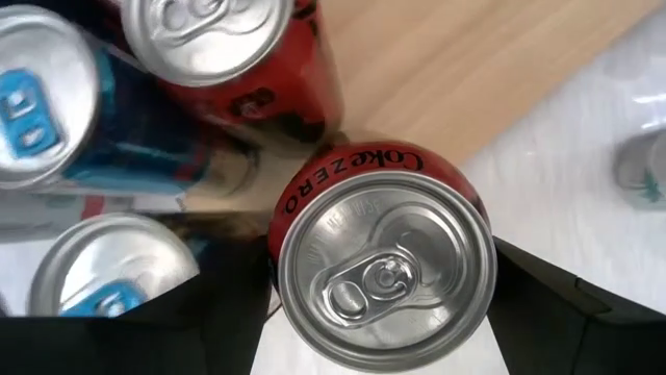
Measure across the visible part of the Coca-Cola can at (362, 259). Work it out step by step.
Actual span ≈ 5.3 cm
Opposite edges: (277, 279), (489, 230)
Apparent span = sqrt((489 - 277)^2 + (279 - 230)^2) = 218 px
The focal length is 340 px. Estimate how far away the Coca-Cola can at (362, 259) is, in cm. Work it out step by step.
Distance = focal length * actual span / apparent span = 340 * 5.3 / 218 = 8.3 cm
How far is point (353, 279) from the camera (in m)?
0.081
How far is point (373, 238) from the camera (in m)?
0.082
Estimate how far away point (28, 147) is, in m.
0.094
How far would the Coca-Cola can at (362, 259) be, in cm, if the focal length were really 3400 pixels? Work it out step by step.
Distance = focal length * actual span / apparent span = 3400 * 5.3 / 218 = 82.7 cm
